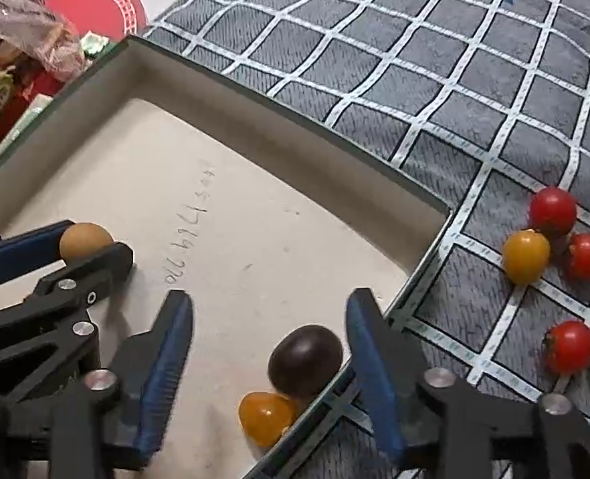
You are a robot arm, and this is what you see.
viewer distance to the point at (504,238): 167 mm
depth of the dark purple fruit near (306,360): 139 mm
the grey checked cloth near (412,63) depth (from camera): 213 mm
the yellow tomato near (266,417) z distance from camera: 139 mm
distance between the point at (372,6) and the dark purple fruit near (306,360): 224 mm
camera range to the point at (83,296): 130 mm
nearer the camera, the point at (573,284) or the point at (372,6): the point at (573,284)
